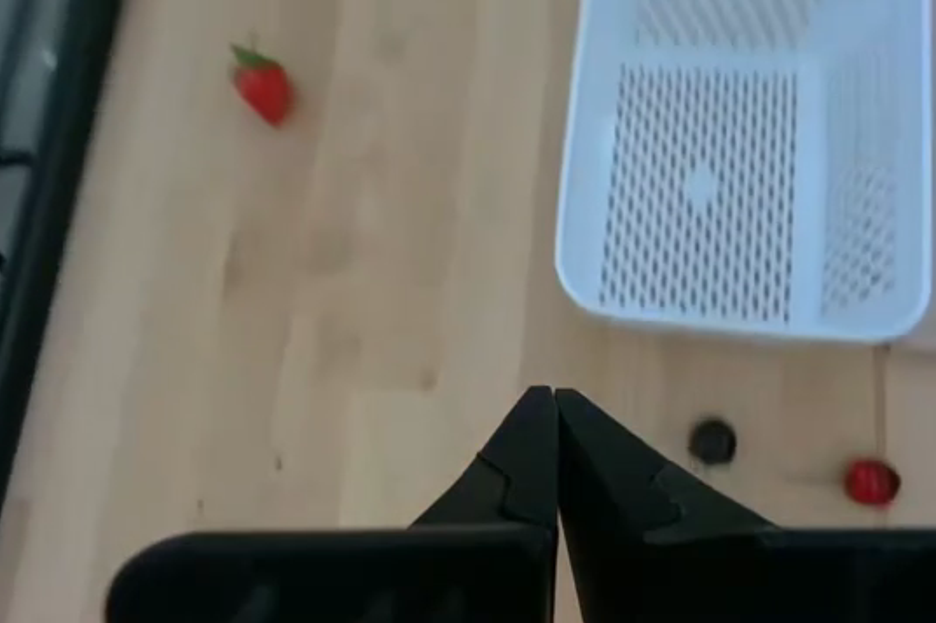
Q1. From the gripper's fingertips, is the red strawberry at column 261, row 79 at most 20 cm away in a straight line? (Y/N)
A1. N

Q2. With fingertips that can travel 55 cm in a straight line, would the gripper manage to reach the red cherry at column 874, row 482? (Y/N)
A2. Y

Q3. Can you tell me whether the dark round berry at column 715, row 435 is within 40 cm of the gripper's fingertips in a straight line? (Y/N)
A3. Y

